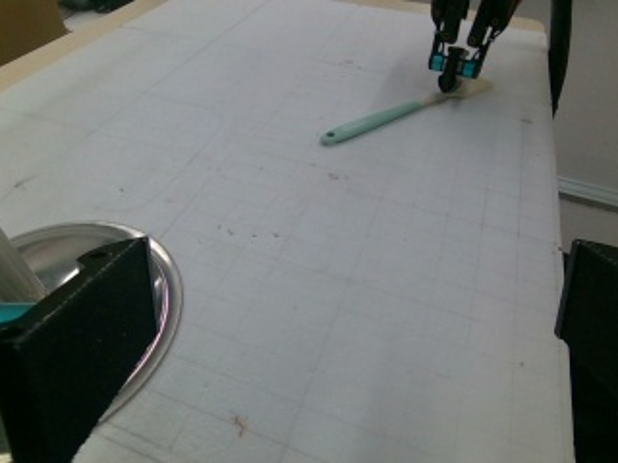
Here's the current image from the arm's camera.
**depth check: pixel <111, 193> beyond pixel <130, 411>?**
yes

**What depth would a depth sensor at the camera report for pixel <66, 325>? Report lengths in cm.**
6.5 cm

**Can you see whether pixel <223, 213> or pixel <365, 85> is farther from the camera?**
pixel <365, 85>

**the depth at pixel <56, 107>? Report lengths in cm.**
38.8 cm

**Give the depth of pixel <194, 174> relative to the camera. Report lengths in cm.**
32.0 cm

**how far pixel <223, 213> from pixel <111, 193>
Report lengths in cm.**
8.6 cm

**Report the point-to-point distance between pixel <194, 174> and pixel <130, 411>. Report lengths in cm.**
17.8 cm

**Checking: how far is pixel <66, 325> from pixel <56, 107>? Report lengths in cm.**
39.9 cm

